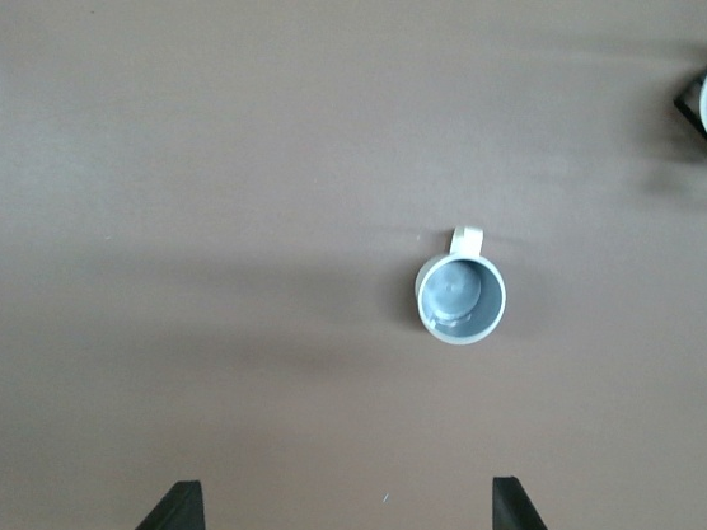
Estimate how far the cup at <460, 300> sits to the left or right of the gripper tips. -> 10.1 cm right
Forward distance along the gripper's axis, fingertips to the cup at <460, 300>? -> roughly 38.5 cm
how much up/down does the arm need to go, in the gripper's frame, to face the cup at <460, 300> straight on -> 2.2 cm up
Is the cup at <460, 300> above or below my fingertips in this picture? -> above
